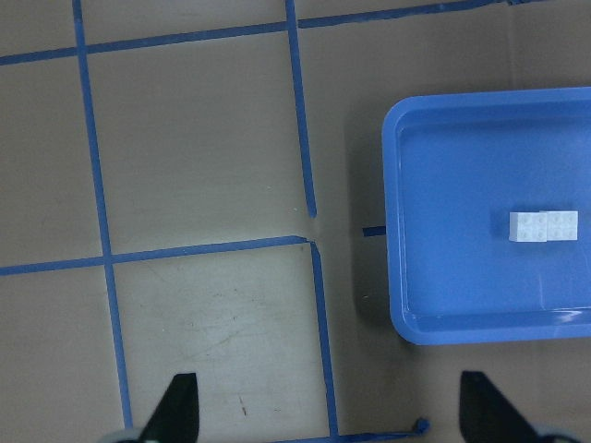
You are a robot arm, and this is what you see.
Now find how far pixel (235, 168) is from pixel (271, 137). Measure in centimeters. 5.6cm
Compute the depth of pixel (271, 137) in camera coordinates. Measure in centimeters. 48.8cm
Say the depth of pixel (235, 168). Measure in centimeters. 49.0cm
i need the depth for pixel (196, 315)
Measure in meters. 0.499m
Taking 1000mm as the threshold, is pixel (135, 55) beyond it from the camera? nope
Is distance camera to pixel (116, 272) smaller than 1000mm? yep
